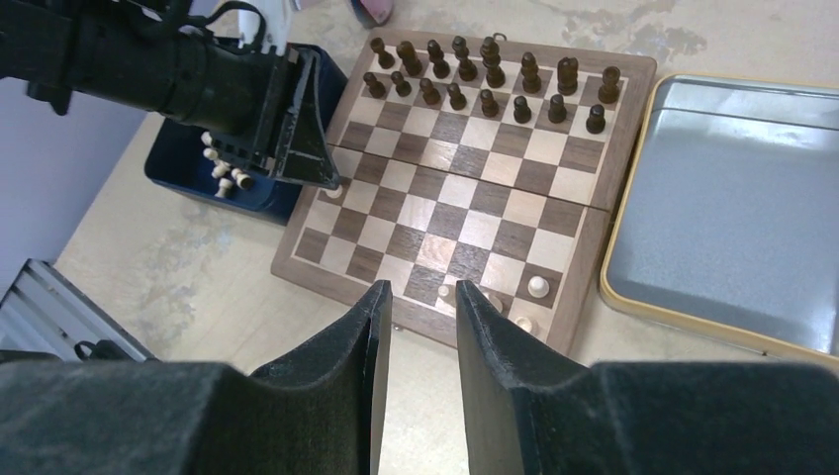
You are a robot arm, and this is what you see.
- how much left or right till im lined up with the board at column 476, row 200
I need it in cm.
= 4.4 right
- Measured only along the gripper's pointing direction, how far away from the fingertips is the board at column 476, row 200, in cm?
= 18.4
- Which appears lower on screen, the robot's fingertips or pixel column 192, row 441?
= pixel column 192, row 441
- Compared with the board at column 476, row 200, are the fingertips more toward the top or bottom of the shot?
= bottom
